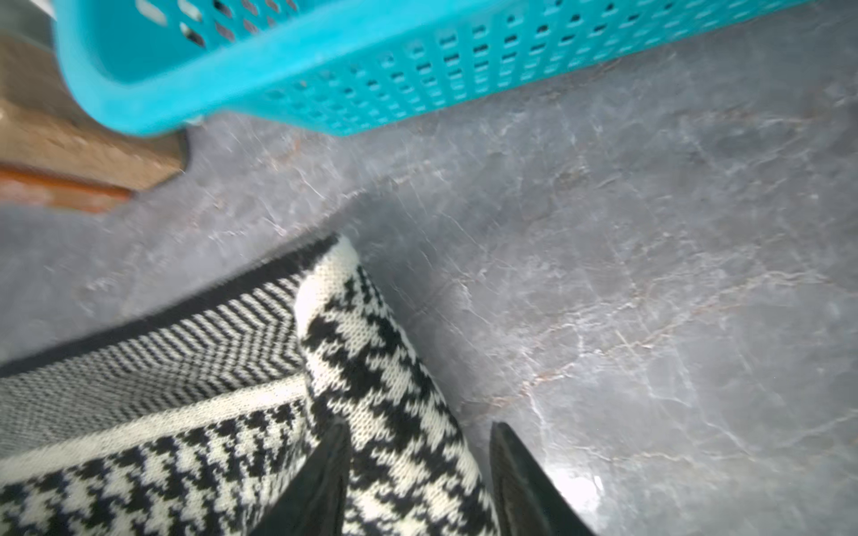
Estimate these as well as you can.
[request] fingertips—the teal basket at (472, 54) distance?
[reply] About 127 millimetres straight-line.
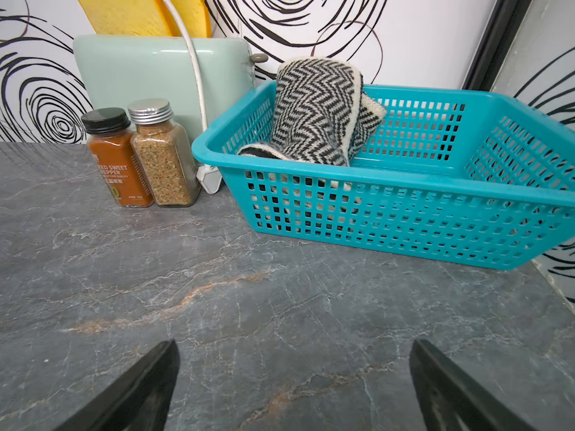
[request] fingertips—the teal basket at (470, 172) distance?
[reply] About 380 millimetres straight-line.
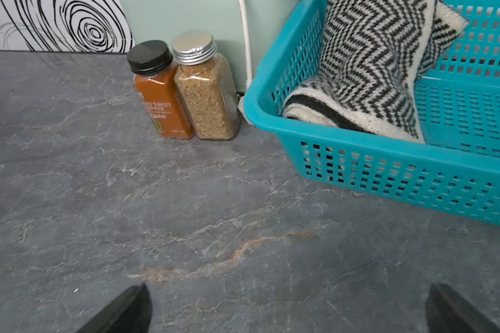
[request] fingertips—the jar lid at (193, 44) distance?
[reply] About 248 millimetres straight-line.
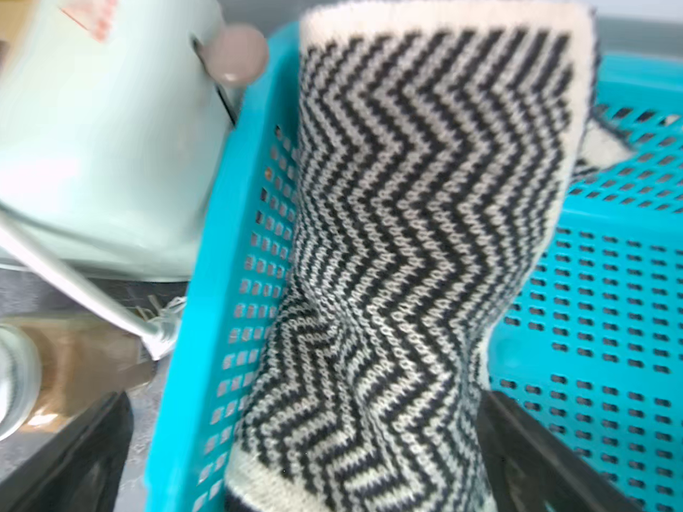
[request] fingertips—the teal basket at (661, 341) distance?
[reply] About 264 millimetres straight-line.
